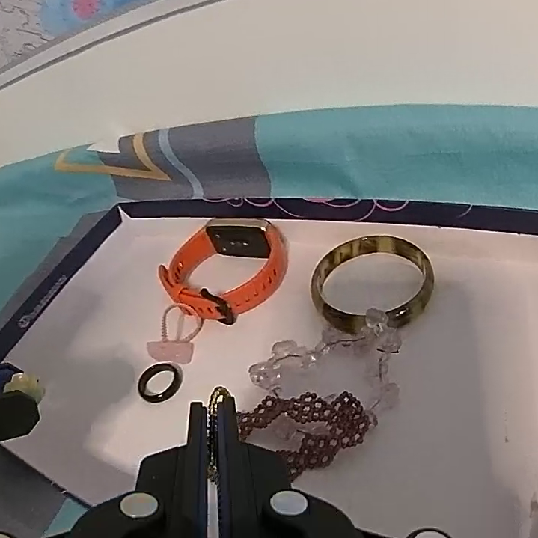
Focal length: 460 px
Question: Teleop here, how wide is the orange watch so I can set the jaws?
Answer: Looks like 0.06 m.

